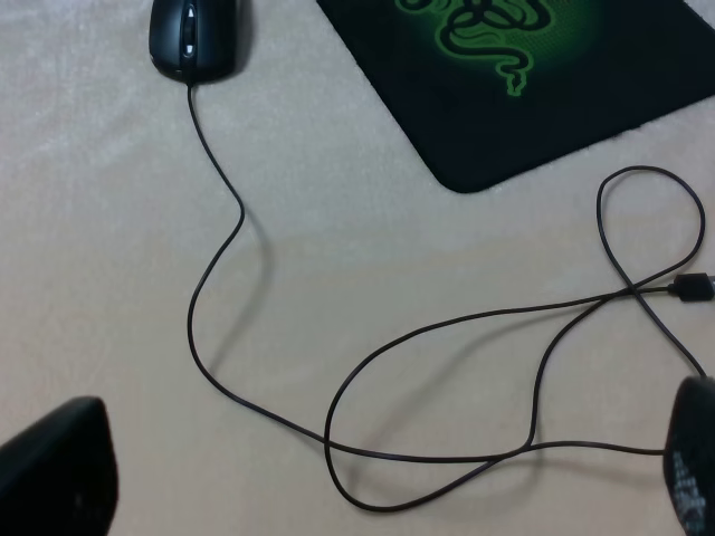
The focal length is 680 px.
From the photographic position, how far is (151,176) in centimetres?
42.2

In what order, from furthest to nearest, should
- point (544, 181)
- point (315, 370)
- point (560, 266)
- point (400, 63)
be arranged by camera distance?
point (400, 63) → point (544, 181) → point (560, 266) → point (315, 370)

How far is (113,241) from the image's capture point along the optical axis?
39.7cm

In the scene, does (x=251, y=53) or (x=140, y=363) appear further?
(x=251, y=53)

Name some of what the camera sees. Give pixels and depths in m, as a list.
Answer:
- black mouse (192,38): 0.455 m
- USB plug (695,286): 0.382 m

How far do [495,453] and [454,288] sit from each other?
0.09 meters

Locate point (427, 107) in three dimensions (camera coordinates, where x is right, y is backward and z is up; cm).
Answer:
(4.7, -45.3, 10.4)

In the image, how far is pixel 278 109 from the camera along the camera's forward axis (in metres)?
0.45

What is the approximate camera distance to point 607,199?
417 mm

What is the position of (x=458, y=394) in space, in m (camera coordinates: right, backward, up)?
(0.052, -0.351, -0.067)

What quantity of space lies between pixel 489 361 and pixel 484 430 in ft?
0.12

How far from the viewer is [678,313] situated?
37.8 cm

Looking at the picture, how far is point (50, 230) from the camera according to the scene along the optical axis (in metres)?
0.40

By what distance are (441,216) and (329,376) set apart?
12.3 centimetres

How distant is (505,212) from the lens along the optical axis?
1.348 ft

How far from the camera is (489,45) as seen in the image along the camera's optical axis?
1.581 ft

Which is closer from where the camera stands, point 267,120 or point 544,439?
point 544,439

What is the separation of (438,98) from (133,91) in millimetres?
205
